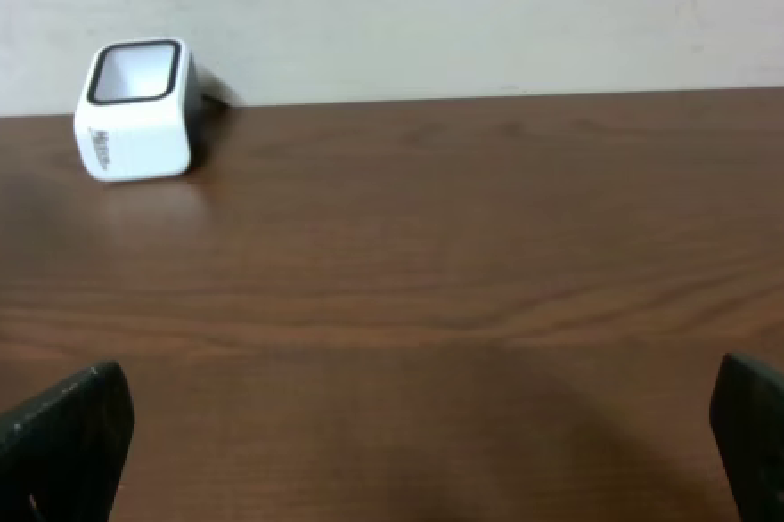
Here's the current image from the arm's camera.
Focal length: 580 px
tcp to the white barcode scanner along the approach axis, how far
Roughly 38.6 centimeters ahead of the tips.
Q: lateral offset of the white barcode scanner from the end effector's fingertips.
Just about 22.6 centimeters left.
